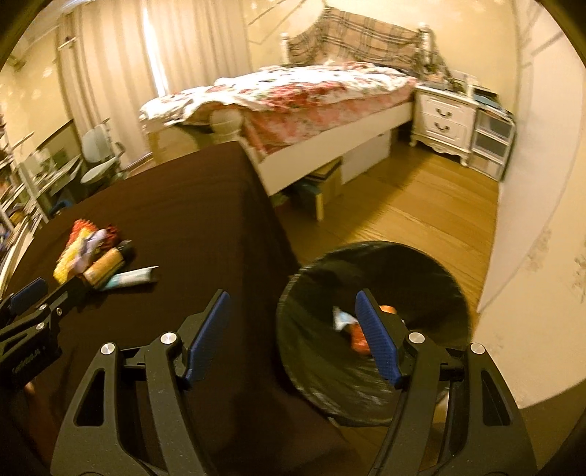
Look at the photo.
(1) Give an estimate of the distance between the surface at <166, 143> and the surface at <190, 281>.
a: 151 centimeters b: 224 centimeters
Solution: a
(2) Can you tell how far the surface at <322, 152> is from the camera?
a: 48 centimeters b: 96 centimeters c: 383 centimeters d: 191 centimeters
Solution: b
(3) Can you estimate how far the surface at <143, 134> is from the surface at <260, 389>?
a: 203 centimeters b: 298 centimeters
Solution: b
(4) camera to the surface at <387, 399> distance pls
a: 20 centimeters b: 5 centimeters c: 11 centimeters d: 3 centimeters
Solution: a
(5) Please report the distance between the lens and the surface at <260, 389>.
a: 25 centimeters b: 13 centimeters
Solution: b
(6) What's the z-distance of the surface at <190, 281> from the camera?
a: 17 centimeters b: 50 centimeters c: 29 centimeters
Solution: a
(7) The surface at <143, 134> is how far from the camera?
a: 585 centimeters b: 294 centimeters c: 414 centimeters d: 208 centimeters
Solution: d
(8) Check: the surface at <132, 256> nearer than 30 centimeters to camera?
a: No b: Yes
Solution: b
